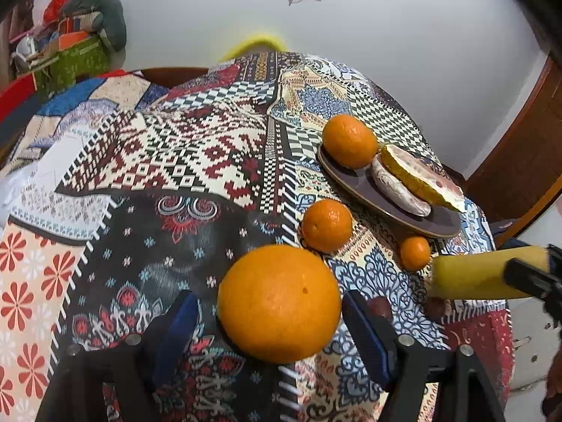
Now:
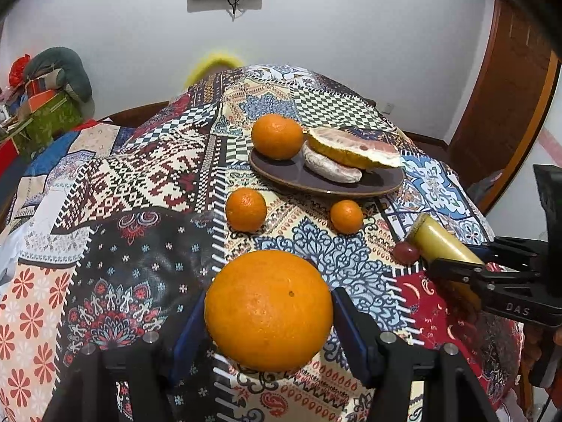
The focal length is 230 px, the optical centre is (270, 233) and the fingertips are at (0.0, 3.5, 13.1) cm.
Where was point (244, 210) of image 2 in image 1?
[333, 229]
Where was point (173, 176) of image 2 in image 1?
[236, 158]
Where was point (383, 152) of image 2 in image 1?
[452, 192]
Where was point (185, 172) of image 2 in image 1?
[247, 156]
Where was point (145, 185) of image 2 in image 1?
[198, 159]
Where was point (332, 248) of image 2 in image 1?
[397, 285]
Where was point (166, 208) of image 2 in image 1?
[227, 199]
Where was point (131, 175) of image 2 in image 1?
[177, 141]
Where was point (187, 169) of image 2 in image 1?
[249, 151]
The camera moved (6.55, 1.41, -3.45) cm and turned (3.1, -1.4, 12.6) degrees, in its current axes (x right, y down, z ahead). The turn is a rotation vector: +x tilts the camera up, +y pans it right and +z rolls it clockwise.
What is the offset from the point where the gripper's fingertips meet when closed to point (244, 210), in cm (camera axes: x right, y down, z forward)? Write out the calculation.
In image 1: (333, 229)
Lens distortion: small
With the camera's turn undone = (333, 229) rotated by (-3.1, 1.4, -12.6) degrees = (338, 227)
Disparity in x = 338 - 244 = 94 px
Pixels from centre = 338 - 270 = 68 px
Depth = (focal length * move right - pixels from centre * move ahead) / disparity = (230 * 6.55 - 68 * (-3.45)) / 94 = (1506.5 - (-234.6)) / 94 = 1741.1 / 94 = 18.5 cm
Right of the camera = (x - centre x) * depth / focal length = (244 - 270) * 18.5 / 230 = -2.1 cm
Down from the camera = (y - centre y) * depth / focal length = (210 - 233) * 18.5 / 230 = -1.9 cm
From the fingertips = (right, down, depth) - fingertips = (-2.1, -1.9, 18.5) - (0.0, 3.5, 13.1) = (-2.1, -5.4, 5.4) cm
Between the fingers? no
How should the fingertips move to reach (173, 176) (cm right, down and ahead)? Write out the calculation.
In image 1: (236, 158)
Lens distortion: too large to triangulate
Depth by eye ~ 22.1 cm
Right of the camera ~ -10.2 cm
Down from the camera ~ -5.9 cm
From the fingertips = (right, down, depth) - fingertips = (-10.2, -5.9, 22.1) - (0.0, 3.5, 13.1) = (-10.2, -9.4, 9.0) cm
Between the fingers? no
